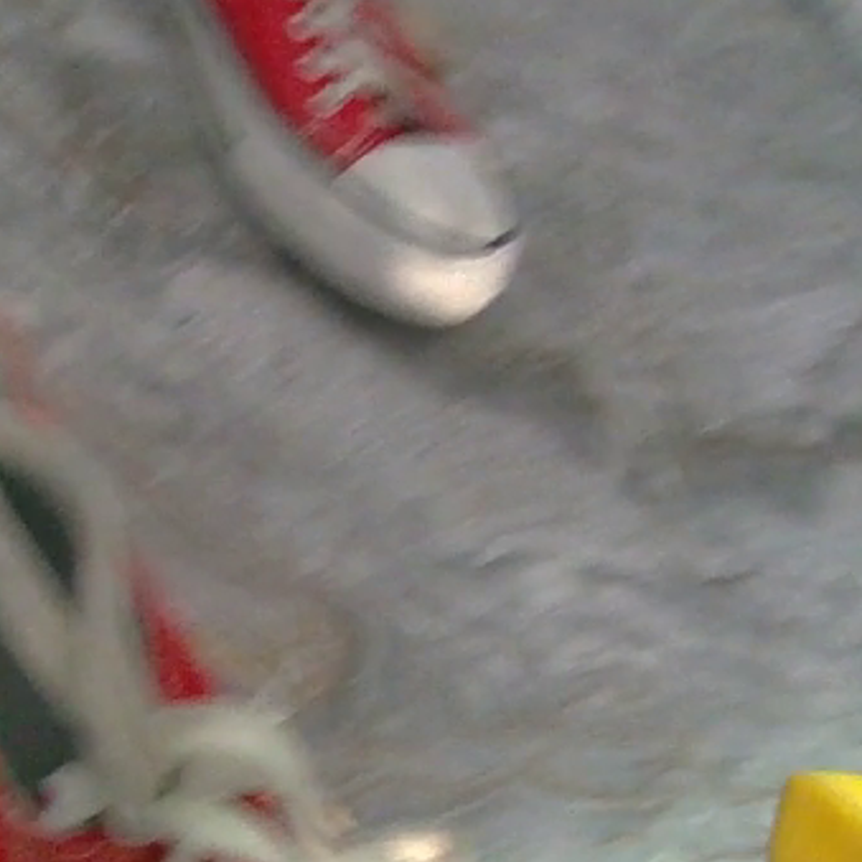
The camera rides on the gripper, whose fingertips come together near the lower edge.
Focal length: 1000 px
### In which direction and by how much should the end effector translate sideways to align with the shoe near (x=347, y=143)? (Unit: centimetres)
Right 1 centimetre.

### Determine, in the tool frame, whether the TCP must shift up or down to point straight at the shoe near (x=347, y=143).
It's up in the gripper's frame.

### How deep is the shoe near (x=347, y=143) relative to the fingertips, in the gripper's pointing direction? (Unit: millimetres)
246 millimetres.

